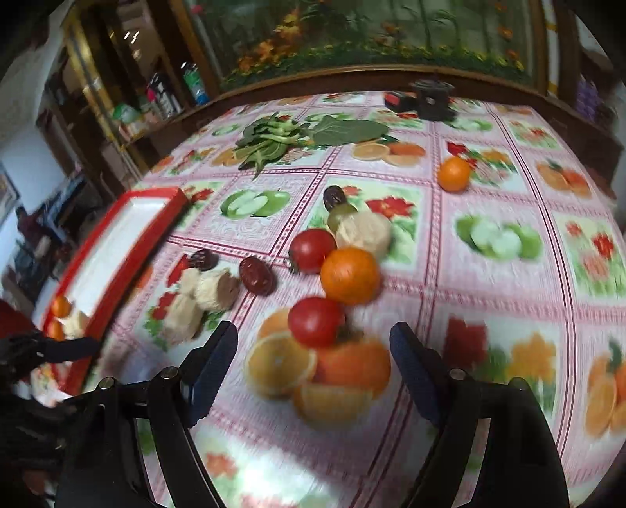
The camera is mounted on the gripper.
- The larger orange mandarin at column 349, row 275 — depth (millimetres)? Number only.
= 130
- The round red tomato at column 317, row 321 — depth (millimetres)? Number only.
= 123
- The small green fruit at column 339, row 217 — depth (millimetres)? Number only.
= 176
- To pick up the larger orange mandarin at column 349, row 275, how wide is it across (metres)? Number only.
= 0.036
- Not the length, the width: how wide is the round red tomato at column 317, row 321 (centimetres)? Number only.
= 3.0
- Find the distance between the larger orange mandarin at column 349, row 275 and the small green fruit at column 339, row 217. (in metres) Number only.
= 0.062
